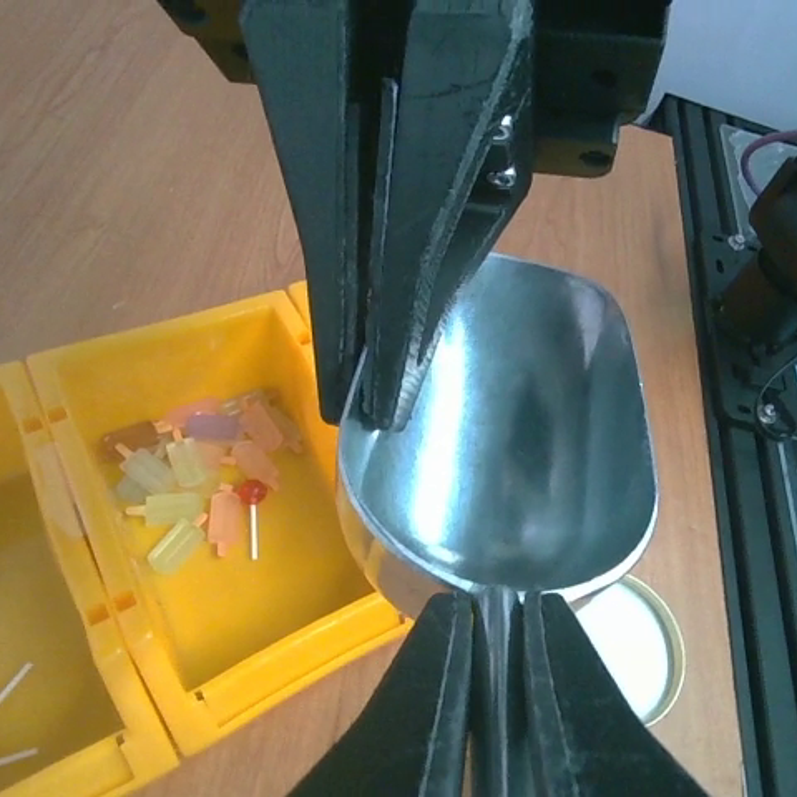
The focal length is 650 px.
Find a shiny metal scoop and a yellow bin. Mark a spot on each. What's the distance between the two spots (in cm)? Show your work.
Shiny metal scoop: at (515, 482), depth ≈ 14.1 cm
Yellow bin: at (229, 635), depth ≈ 31.5 cm
Offset across the image ≈ 16.4 cm
Depth offset = 31.5 - 14.1 = 17.4 cm
Total distance = √(offset across the image² + depth offset²) = √(16.4² + 17.4²) = 23.9 cm
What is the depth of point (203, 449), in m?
0.35
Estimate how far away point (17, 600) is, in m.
0.30
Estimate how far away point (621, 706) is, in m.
0.06
